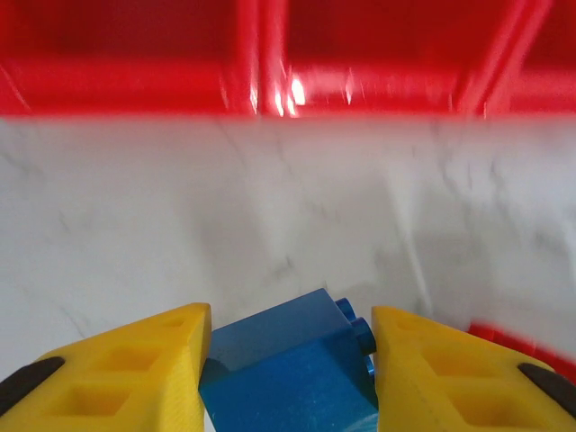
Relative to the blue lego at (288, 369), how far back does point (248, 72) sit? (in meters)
0.078
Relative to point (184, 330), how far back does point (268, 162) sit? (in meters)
0.129
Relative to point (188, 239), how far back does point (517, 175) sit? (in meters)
0.037
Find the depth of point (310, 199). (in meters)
0.207
